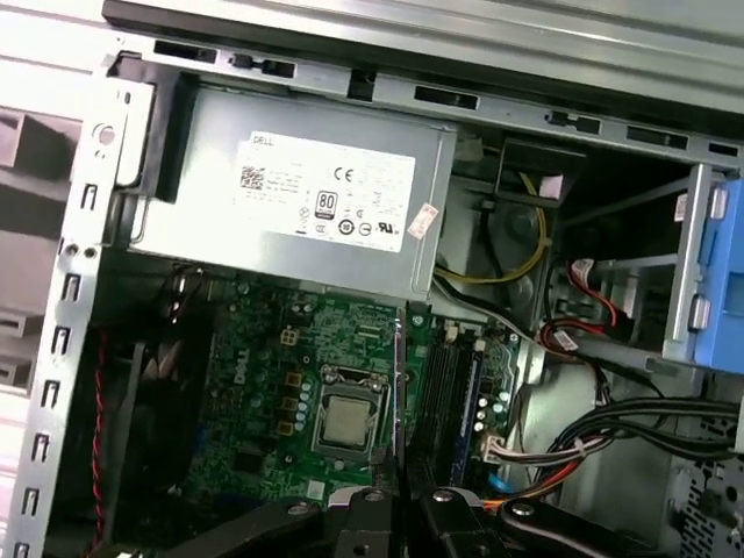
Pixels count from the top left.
[request] Do you know how wide the grey power supply located at 280,192 is, in inches? Reply in plain English.
[reply] From the image, the width of the grey power supply located at 280,192 is estimated at 3.1 in.
[request] Need the grey power supply located at 280,192's length. Use inches. Reply in plain English.
[reply] End to end, the grey power supply located at 280,192 spans about 4.5 in.
[request] How much distance separates the camera from the CPU socket located at 347,422, in inches? Reply in plain English.
[reply] Seen from the camera, the CPU socket located at 347,422 lies at a depth of 13.2 in.
